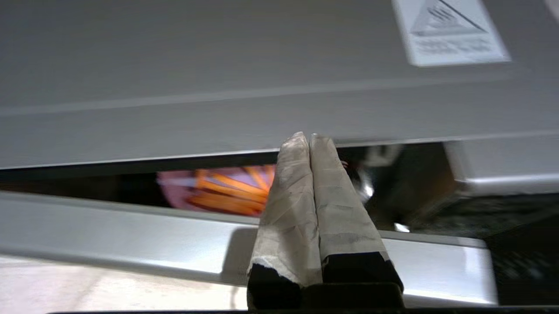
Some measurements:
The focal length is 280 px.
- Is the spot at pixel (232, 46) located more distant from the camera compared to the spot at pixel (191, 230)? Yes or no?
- Yes
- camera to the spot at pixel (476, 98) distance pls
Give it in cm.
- 17.5cm
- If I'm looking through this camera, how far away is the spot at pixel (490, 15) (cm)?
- 20.1cm
